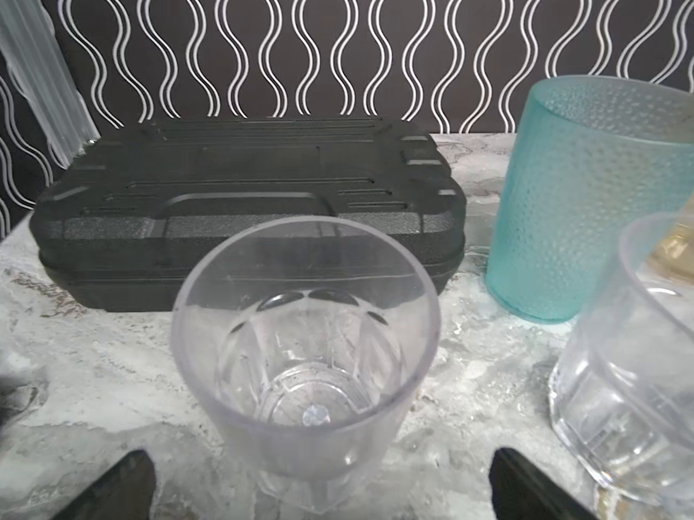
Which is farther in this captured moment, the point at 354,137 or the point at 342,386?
the point at 354,137

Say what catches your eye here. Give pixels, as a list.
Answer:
- clear glass [305,350]

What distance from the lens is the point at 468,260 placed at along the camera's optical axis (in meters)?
0.264

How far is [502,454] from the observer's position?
0.097m

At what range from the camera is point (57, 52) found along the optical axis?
0.374m

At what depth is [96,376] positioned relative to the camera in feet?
0.607

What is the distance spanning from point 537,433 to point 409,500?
0.072 m

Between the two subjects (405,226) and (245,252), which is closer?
(245,252)

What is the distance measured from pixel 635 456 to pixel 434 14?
406 millimetres

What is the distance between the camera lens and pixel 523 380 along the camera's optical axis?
0.197m

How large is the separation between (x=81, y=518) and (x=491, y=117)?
50.5 centimetres

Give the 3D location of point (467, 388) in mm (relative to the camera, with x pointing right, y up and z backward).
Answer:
(63, -64, -191)

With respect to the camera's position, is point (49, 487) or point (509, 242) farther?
point (509, 242)

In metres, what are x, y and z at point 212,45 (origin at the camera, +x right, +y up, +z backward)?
(-0.152, 0.225, -0.394)

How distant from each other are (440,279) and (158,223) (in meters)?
0.156

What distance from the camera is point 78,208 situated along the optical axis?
18.1 cm

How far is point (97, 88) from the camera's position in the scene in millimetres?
408

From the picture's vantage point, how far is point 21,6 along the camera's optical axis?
13.34 inches
